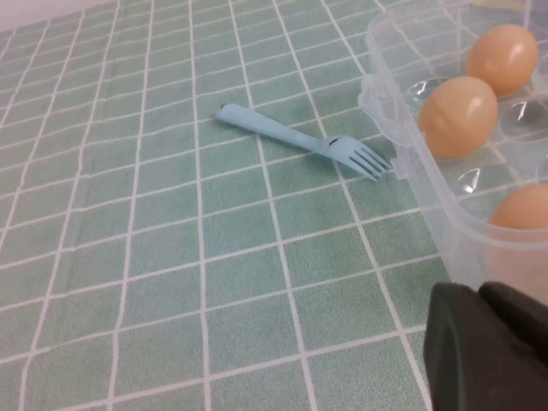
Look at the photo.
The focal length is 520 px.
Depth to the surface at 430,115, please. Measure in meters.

Approximately 0.305 meters

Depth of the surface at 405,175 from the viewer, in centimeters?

Approximately 30.2 centimeters

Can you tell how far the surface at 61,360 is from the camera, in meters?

Approximately 0.274 meters

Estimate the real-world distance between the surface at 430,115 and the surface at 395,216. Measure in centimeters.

Approximately 6.4 centimeters

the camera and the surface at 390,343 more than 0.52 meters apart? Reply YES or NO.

NO

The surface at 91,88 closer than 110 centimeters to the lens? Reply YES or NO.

YES

